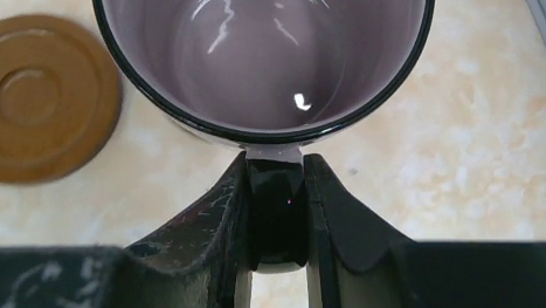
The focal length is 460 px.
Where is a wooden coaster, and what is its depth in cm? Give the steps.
Position in the image: (26, 97)
Opposite edges: (26, 15), (26, 182)
Size in the image = 182 − 15 = 167 px
Physical size ≈ 10.7 cm
Depth = focal length × physical size ÷ size in the image = 460 × 10.7 ÷ 167 = 29.5 cm
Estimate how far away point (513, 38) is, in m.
0.339
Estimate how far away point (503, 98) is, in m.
0.324
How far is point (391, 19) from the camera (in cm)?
13.7
